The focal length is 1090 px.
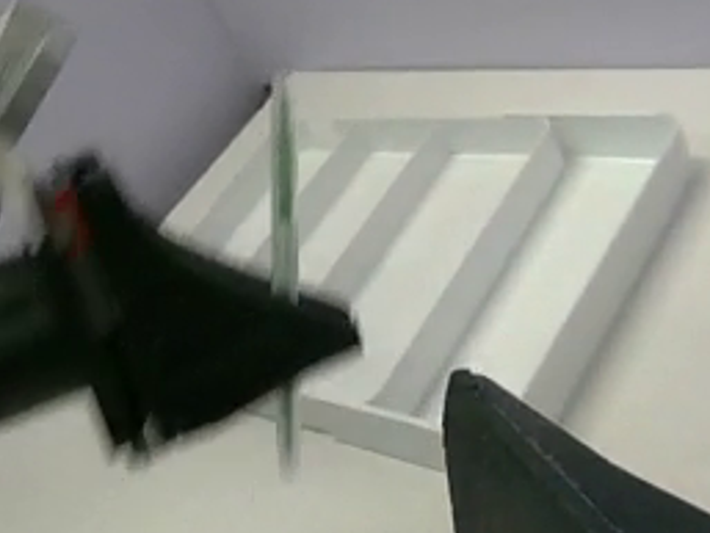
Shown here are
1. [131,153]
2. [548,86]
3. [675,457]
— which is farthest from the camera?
[131,153]

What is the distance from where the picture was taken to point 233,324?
0.38 metres

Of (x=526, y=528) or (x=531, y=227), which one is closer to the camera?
(x=526, y=528)

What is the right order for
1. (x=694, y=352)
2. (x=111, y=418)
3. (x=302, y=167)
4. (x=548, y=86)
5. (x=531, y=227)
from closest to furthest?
(x=111, y=418), (x=694, y=352), (x=531, y=227), (x=548, y=86), (x=302, y=167)

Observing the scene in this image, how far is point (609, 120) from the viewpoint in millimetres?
742

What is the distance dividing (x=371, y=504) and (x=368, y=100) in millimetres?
429

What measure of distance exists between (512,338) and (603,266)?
2.87 inches

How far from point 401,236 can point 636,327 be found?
201mm

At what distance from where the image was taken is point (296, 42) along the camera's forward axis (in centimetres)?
102.8

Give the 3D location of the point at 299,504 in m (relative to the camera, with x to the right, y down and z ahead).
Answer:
(-0.034, 0.142, 0.650)

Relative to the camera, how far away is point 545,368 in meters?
0.60

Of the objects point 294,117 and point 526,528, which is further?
point 294,117

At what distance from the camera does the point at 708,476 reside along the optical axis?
21.98 inches

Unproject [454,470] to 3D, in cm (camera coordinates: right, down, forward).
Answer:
(1.3, 2.7, 14.4)

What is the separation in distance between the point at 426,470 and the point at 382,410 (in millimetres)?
43

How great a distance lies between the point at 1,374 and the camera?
0.34m

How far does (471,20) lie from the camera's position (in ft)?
2.91

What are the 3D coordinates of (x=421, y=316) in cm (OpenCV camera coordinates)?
(4.2, 3.2, 71.9)

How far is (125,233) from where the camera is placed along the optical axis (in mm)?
349

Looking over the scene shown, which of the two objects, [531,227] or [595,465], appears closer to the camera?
[595,465]

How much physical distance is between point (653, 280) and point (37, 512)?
437 millimetres

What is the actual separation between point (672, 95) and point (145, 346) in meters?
0.54

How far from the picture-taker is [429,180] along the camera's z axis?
0.82 m
